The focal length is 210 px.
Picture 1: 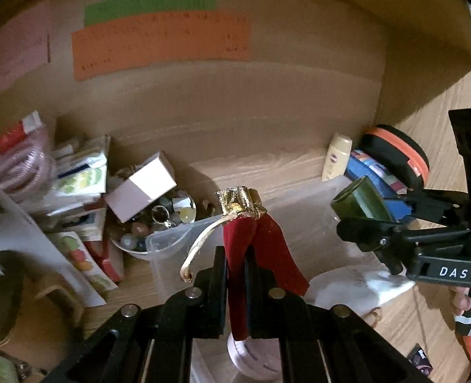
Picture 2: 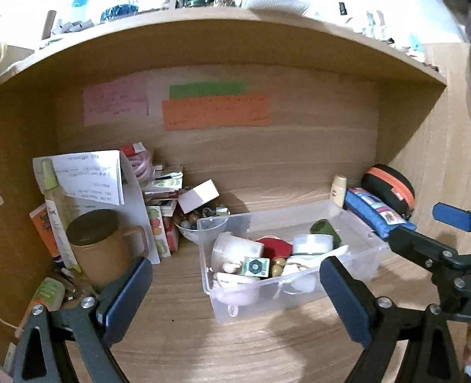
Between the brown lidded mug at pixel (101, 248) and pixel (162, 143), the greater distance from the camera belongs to pixel (162, 143).
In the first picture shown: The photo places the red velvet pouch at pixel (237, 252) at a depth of 10.7 centimetres.
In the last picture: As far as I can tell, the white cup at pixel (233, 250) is 28.6 centimetres from the camera.
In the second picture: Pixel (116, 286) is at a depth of 7.2 centimetres.
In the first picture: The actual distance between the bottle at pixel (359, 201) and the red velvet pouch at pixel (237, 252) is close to 10.4 centimetres.
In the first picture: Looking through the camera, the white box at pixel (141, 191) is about 19.1 centimetres away.
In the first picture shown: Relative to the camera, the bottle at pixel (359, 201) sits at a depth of 14.1 centimetres.
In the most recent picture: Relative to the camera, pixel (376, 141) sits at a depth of 46.3 centimetres.
